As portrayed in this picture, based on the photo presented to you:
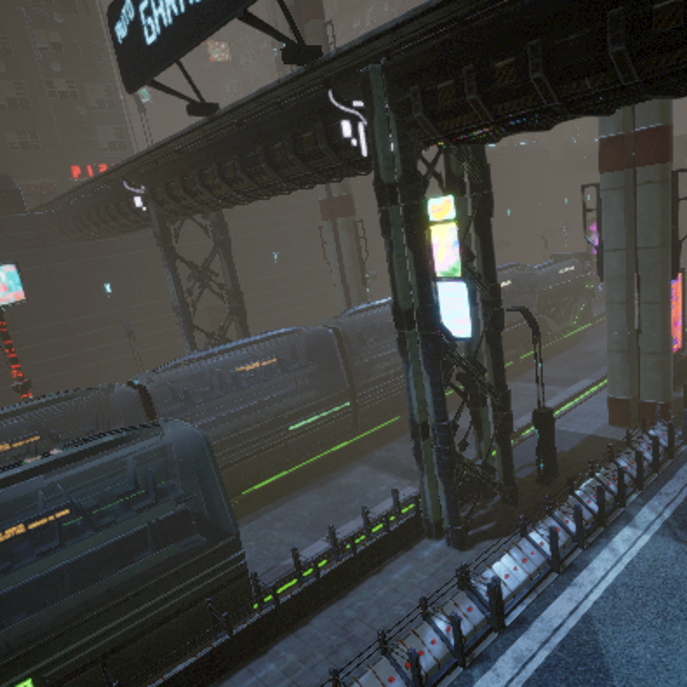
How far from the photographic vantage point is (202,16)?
12181mm

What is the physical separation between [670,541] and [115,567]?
13.7m

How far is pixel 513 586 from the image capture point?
1215 centimetres

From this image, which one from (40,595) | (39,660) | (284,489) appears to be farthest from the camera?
(284,489)

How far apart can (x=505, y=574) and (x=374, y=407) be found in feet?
42.7

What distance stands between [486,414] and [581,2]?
34.7 feet

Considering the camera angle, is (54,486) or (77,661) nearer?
(77,661)

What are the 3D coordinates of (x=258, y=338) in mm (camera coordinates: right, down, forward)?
(-3252, -112, 22183)

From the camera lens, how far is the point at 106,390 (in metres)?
35.1

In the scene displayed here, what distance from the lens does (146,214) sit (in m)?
23.9

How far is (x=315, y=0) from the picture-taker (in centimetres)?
2739

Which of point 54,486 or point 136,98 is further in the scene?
point 136,98

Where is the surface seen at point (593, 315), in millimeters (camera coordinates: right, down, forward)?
(18515, -1928, 39966)

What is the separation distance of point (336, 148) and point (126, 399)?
11.2 meters

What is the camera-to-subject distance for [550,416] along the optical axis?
54.1 ft

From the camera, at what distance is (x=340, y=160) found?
1405 centimetres

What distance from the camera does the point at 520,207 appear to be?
61.6 metres

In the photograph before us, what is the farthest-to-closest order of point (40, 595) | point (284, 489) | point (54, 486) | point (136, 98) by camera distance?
point (136, 98), point (284, 489), point (54, 486), point (40, 595)

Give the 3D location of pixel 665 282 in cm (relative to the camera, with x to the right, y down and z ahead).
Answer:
(1064, -195, 1783)

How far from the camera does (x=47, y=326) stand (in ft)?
108

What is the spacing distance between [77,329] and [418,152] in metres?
26.5

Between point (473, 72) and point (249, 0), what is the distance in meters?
4.35

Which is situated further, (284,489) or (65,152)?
(65,152)
